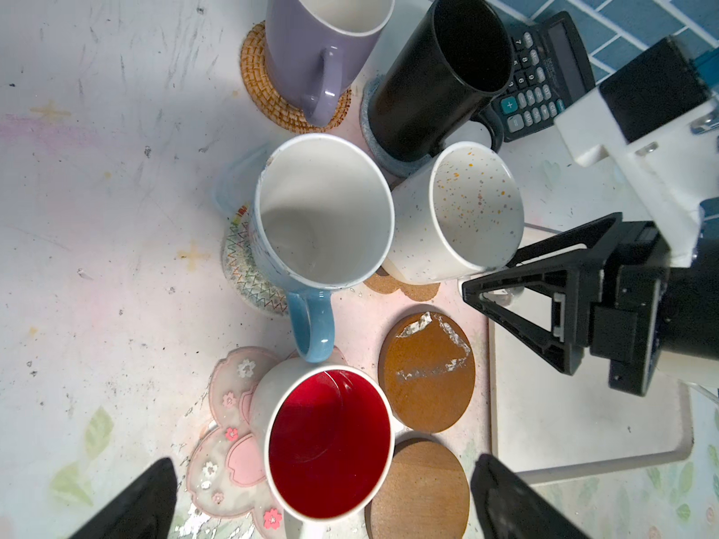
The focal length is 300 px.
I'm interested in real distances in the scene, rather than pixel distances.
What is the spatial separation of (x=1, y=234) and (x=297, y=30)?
0.237m

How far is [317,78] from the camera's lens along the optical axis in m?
0.240

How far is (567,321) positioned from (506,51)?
0.218 m

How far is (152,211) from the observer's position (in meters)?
0.220

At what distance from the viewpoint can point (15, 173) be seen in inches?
7.29

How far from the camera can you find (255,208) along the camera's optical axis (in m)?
0.149

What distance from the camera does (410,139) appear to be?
301 mm

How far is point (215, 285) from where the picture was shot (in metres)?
0.232

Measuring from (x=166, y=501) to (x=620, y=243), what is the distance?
220 millimetres

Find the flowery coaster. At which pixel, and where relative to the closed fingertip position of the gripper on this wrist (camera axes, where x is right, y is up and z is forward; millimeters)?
(224, 438), offset (-93, -65, 127)

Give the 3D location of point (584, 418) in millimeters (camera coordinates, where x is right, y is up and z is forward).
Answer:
(285, -180, 412)

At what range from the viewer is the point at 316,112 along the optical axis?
0.755ft

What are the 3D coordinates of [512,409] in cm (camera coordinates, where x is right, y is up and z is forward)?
(17.1, -15.0, 35.6)

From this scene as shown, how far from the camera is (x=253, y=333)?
0.790 ft

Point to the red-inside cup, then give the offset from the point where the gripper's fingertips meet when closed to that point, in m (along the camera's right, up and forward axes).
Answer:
[326, 443], offset (-0.016, -0.077, 0.151)

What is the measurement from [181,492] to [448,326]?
0.270 m

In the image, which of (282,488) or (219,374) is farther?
(219,374)

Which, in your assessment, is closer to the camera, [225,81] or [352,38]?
[352,38]

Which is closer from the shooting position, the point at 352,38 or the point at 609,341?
the point at 609,341
